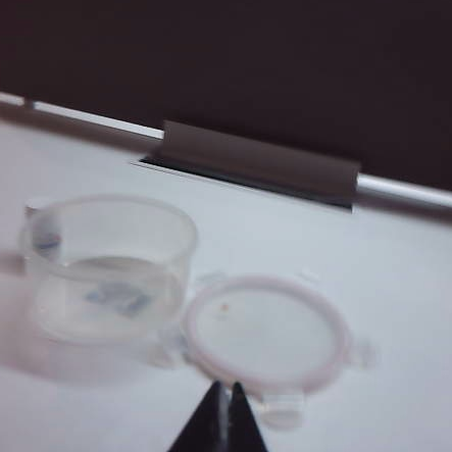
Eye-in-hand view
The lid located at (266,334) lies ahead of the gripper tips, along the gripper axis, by 24.6 centimetres.
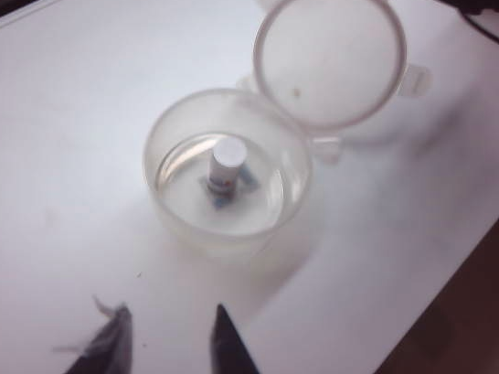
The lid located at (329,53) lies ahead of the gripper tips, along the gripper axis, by 34.6 centimetres.
